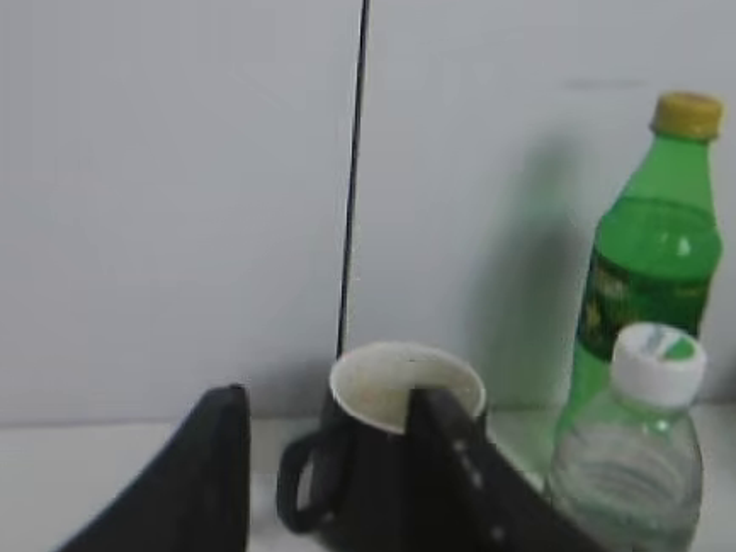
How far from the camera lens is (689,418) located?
343 millimetres

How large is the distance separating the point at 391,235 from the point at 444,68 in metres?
0.103

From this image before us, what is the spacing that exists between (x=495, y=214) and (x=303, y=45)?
157 millimetres

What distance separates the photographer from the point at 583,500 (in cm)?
34.4

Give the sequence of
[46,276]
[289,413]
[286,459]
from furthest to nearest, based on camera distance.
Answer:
1. [289,413]
2. [46,276]
3. [286,459]

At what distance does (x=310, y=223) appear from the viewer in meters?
0.485

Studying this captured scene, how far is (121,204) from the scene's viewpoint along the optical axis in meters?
0.457

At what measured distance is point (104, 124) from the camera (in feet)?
1.427

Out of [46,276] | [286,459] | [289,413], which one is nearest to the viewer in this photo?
[286,459]

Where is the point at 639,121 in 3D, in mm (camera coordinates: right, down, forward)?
(158, -91, 499)

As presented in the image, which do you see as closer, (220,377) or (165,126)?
(165,126)

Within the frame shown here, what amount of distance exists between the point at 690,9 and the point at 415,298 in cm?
22.6

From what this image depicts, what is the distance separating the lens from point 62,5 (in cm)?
40.3

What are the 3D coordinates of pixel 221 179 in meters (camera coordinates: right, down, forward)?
(-0.082, -0.054, 0.462)

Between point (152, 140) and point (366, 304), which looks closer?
point (152, 140)

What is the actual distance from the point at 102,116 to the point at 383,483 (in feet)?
0.778

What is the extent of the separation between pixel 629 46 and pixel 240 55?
218mm

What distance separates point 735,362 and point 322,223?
0.310 m

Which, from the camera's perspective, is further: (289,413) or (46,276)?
(289,413)

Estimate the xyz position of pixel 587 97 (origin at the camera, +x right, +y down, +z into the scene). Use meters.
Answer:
(0.125, -0.102, 0.485)

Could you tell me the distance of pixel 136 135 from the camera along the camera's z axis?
0.441 metres

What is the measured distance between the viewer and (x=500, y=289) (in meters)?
0.534

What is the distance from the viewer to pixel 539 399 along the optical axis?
0.581 m
